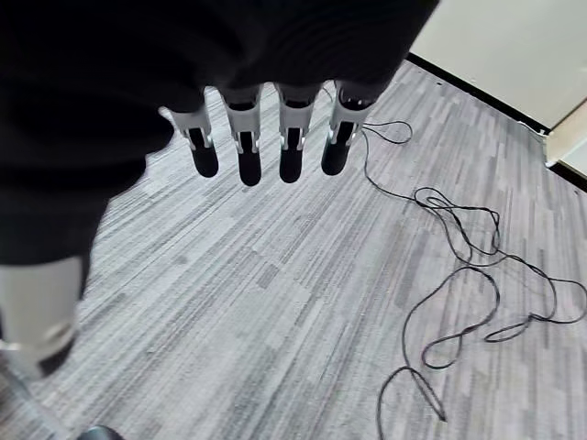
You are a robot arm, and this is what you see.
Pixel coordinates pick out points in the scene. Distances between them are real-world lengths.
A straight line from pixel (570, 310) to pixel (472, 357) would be 449 millimetres long.
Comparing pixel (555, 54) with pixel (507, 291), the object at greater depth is pixel (555, 54).
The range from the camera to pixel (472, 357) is 757 millimetres.
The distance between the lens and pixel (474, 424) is 661 millimetres.
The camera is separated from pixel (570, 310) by 910 millimetres.
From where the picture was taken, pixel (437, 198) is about 1015 millimetres away.
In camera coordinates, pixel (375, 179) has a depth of 987 millimetres.
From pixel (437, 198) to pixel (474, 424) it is 677 millimetres.
